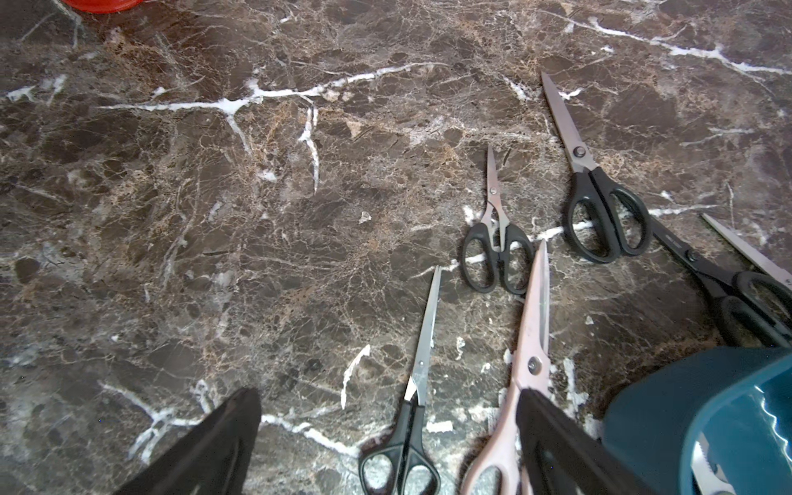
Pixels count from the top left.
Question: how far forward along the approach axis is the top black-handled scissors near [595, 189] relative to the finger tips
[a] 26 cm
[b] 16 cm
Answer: b

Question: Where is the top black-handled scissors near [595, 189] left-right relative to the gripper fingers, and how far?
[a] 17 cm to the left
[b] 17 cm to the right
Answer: b

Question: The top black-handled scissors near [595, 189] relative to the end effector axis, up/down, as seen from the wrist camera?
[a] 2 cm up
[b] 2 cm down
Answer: a

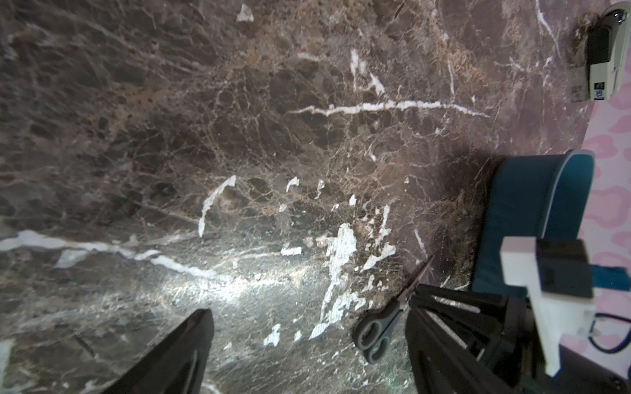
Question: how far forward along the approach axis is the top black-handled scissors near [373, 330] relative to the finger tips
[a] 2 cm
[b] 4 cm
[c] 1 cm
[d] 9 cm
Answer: d

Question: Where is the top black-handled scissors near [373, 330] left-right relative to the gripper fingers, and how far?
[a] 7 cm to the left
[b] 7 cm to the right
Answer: b

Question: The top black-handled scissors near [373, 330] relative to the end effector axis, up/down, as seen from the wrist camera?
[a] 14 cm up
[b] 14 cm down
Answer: b

